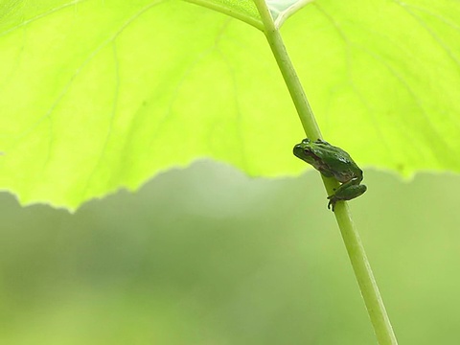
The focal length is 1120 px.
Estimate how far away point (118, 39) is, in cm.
44.1
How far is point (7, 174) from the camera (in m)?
0.469
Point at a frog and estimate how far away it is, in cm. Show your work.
Pixel: (333, 168)
Opposite edges: (303, 139), (359, 195)
Apparent span = √((359 − 303)² + (195 − 139)²) = 79 px
Real span ≈ 2.8 cm
Distance from the camera = focal length × real span ÷ apparent span = 1120 × 2.8 ÷ 79 = 39.7 cm
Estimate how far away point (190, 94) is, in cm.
48.7
